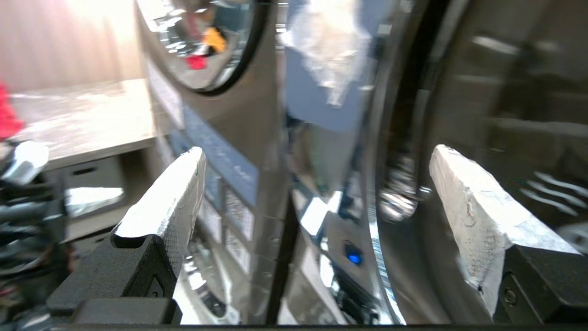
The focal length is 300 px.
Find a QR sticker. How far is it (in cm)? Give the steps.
Pixel: (237, 251)
Endpoints: (226, 236), (249, 266)
Span in pixels = sqrt((249 - 226)**2 + (266 - 236)**2) = 38 px
Real span ~ 9.5 cm
Depth = focal length * real span / span in pixels = 300 * 9.5 / 38 = 75.0 cm
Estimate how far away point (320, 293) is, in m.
0.449
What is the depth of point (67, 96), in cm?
122.7
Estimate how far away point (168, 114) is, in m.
0.785
